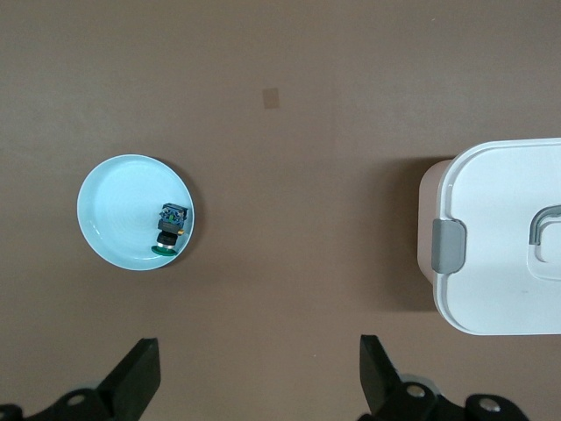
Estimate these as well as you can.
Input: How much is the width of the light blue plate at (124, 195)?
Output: Best guess: 18.4 centimetres.
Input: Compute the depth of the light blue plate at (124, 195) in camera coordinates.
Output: 54.5 centimetres.
